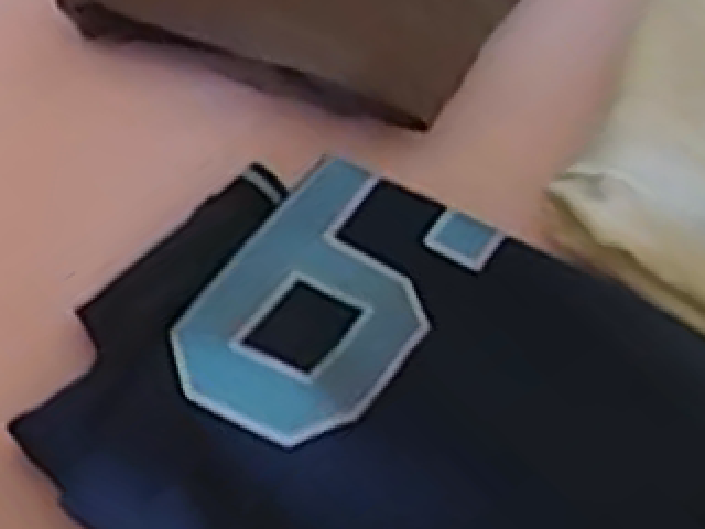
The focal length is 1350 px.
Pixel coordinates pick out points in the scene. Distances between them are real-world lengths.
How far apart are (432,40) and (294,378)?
0.17 m

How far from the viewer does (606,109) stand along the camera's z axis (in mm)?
481

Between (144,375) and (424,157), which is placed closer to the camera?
(144,375)

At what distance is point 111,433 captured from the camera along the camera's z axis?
0.36 metres

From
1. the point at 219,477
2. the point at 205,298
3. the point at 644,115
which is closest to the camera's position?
the point at 219,477

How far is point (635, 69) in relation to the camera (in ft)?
1.64

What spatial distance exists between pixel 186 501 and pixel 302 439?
34mm

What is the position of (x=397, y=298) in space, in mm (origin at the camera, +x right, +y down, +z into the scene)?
(13, 10, 388)

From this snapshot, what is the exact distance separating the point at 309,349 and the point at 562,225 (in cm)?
10.6

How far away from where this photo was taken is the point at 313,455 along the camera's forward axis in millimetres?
350

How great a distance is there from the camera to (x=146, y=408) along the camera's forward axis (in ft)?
1.20

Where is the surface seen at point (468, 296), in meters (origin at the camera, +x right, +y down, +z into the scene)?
(0.033, 0.009, 0.391)

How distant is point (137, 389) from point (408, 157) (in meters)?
0.16

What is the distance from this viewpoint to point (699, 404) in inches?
14.72

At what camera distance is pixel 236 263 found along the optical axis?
39.2cm

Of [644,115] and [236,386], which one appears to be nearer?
[236,386]

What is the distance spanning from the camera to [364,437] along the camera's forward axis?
0.35 meters

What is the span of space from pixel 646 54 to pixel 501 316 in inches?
6.73

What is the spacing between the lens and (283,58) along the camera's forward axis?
46.8 cm

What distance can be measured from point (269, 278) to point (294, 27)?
0.12 m

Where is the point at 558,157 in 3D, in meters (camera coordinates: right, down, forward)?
(0.069, -0.036, 0.456)

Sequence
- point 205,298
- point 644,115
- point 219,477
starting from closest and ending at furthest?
point 219,477 → point 205,298 → point 644,115
